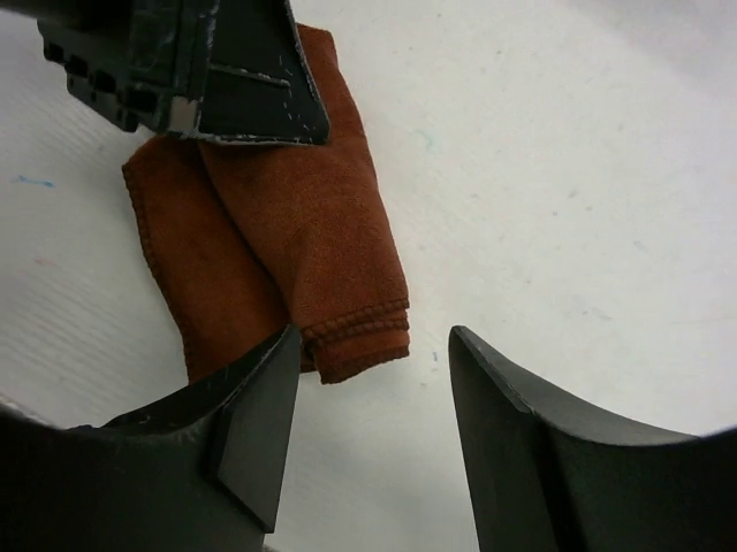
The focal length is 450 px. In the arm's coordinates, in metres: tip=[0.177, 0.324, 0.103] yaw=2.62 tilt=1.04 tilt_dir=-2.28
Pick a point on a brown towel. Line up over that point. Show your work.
Brown towel: pixel (265, 236)
Spot straight below the gripper: (349, 338)
Error right in the image: about -0.033 m
Error up in the image: about 0.041 m
Image right, in the arm's axes = (cos(yaw), sin(yaw)) = (cos(2.62), sin(2.62)) = (-0.867, 0.498)
Image up, in the arm's axes = (-sin(yaw), cos(yaw)) = (-0.498, -0.867)
Move = error right * image right + error up * image up = -0.033 * (-0.867, 0.498) + 0.041 * (-0.498, -0.867) = (0.008, -0.052) m
Target = tip + move = (0.177, 0.324) + (0.008, -0.052) = (0.185, 0.272) m
Distance to move = sqrt(0.008^2 + (-0.052)^2) = 0.053 m
Already lined up (within 0.02 m)? 0.053 >= 0.02, so no
